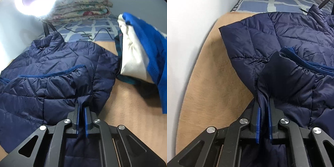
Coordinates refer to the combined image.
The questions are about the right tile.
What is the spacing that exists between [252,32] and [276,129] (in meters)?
0.18

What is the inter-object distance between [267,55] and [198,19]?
0.552ft

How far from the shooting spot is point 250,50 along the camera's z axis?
0.550 feet

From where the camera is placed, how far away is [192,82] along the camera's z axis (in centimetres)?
16.4

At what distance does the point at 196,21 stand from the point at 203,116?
0.590 ft

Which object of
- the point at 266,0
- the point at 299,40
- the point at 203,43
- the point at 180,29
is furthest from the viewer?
the point at 266,0

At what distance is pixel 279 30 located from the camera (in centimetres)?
20.0

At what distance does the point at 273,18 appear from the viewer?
0.22 meters

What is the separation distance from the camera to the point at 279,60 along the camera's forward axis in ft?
0.39

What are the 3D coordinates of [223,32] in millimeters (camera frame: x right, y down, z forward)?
(-57, -98, 186)

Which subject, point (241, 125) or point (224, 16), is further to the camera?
point (224, 16)

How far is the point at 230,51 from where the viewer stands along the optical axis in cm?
16.6

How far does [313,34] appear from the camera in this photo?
205 mm

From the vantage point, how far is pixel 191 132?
129 mm

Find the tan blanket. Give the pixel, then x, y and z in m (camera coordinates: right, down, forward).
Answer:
(215, 82), at (-0.058, -0.001, 0.166)

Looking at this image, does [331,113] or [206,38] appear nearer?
[331,113]

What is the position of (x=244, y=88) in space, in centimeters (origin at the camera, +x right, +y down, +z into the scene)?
(-1.0, 0.7, 16.1)

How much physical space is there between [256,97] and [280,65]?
0.05 m
